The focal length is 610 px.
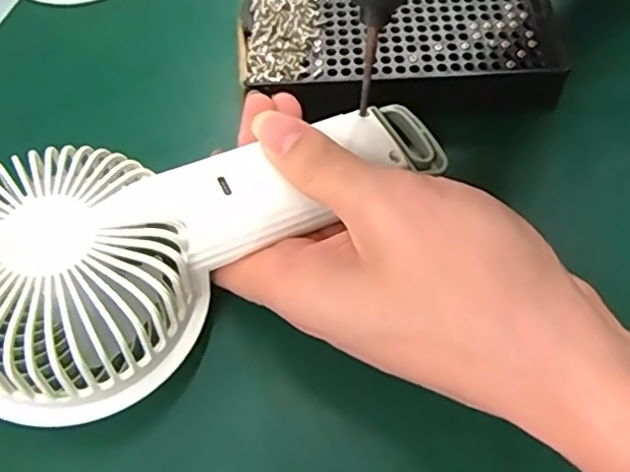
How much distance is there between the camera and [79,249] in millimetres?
183

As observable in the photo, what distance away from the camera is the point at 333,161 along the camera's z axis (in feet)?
0.635

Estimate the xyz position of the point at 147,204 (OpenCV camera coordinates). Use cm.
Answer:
(-5.4, -1.0, 19.6)

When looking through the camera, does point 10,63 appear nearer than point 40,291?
No

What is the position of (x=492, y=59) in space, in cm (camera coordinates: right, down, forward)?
(7.9, -7.9, 27.4)

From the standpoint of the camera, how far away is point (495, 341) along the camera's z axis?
16.0cm

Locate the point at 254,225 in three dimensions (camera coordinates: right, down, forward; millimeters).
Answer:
(-20, -4, 205)

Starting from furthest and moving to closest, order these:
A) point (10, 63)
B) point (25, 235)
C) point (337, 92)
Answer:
1. point (10, 63)
2. point (337, 92)
3. point (25, 235)

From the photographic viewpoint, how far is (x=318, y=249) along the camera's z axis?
0.190 m

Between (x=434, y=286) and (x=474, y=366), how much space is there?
24 millimetres

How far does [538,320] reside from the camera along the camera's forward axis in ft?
0.517

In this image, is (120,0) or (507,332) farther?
(120,0)

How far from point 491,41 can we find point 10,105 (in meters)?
0.232

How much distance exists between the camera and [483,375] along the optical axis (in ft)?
0.538

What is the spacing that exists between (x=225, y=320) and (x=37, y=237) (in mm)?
79

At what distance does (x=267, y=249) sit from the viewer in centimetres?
20.7

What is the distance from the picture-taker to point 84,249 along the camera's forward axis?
183 mm

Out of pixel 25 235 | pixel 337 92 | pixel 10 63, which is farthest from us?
pixel 10 63

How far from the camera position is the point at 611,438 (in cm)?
15.5

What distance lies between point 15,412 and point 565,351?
0.160 m

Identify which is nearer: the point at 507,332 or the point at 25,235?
the point at 507,332

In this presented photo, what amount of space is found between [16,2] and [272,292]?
240mm
